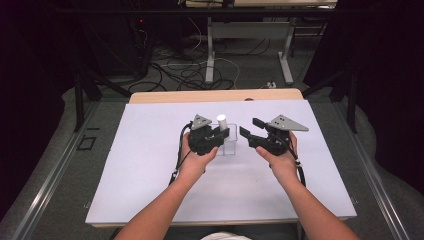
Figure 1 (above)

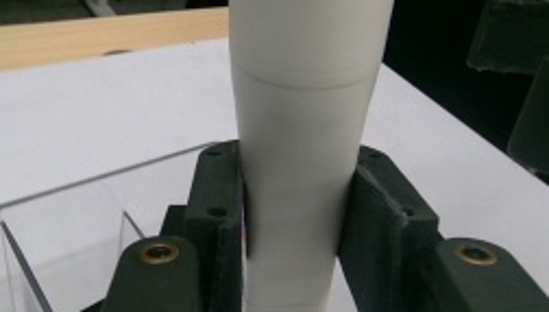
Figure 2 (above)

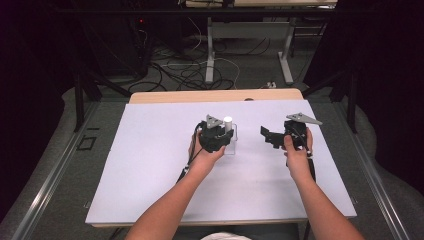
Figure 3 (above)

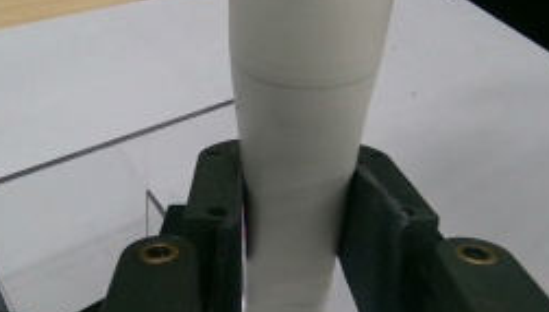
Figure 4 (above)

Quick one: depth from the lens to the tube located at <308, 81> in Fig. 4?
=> That's 7.3 centimeters.
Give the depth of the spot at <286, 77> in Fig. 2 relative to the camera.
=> I'd estimate 7.3 centimeters.
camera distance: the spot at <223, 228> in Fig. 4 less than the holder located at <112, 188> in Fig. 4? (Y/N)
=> Y
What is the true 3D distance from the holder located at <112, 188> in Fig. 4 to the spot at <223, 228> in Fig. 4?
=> About 5.2 centimeters apart.
